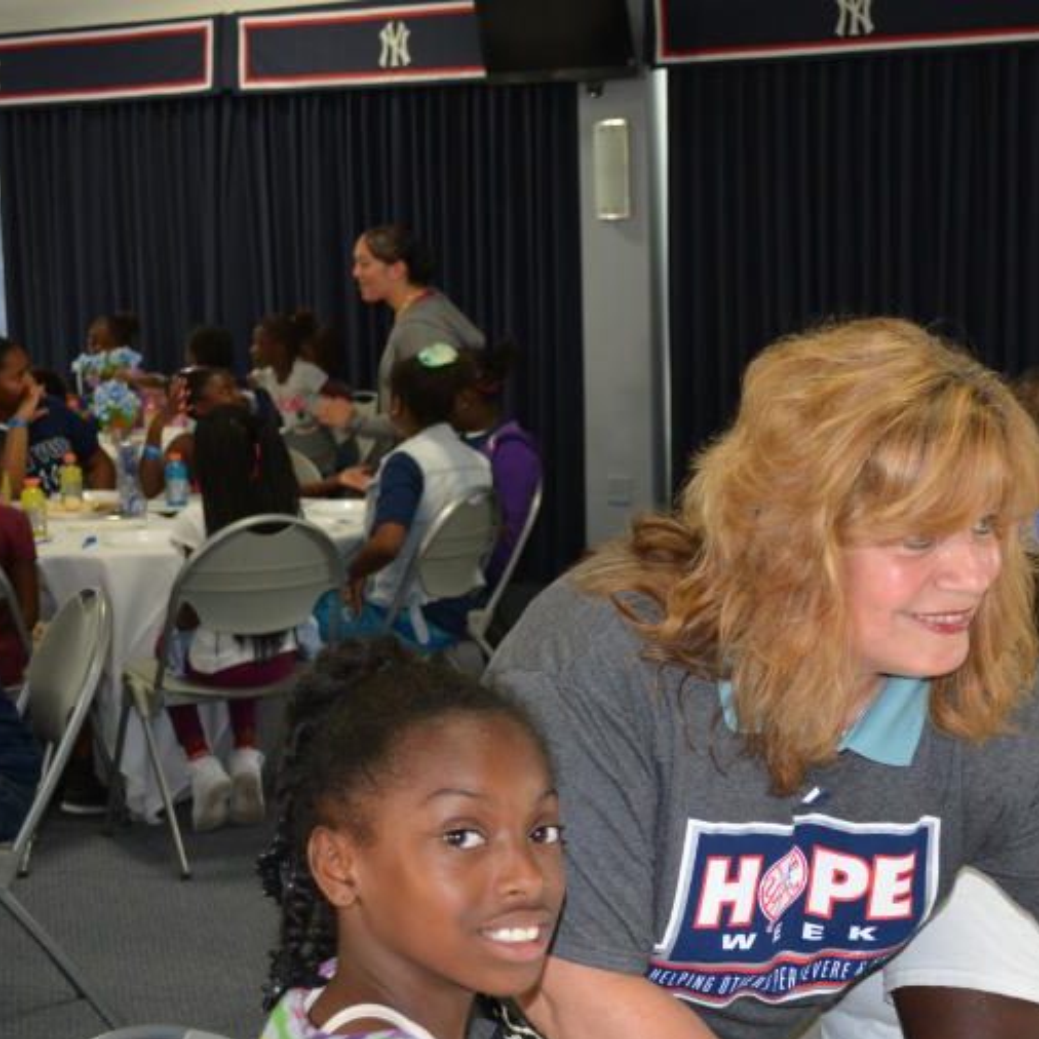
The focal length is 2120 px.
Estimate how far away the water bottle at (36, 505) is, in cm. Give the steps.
Opposite edges: (25, 480), (49, 536)
Actual span: about 18.2 cm
Apparent span = sqrt((49 - 25)^2 + (536 - 480)^2) = 61 px
Distance from the camera = focal length * actual span / apparent span = 2120 * 18.2 / 61 = 632.5 cm
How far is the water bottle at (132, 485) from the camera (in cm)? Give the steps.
Opposite edges: (124, 446), (135, 517)
Actual span: about 22.2 cm
Apparent span = sqrt((135 - 124)^2 + (517 - 446)^2) = 72 px
Distance from the camera = focal length * actual span / apparent span = 2120 * 22.2 / 72 = 653.7 cm
